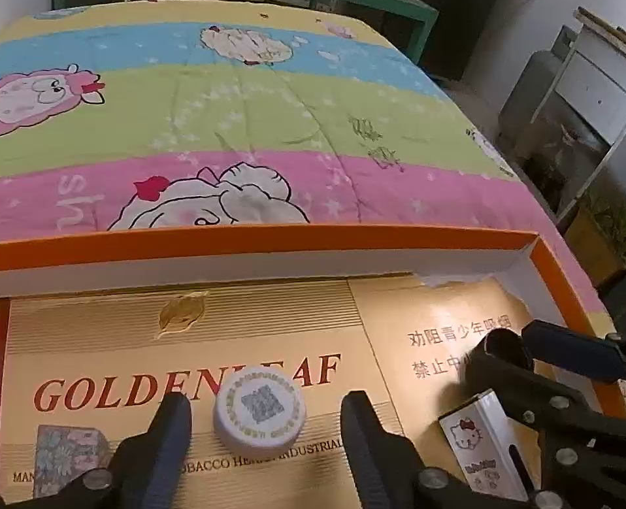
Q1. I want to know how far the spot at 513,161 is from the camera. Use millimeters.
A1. around 1362 millimeters

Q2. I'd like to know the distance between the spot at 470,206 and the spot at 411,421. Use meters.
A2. around 0.165 meters

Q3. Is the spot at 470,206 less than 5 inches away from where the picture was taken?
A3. nope

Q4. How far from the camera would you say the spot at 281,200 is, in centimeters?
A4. around 20.4 centimeters

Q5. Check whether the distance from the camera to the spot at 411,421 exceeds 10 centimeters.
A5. yep

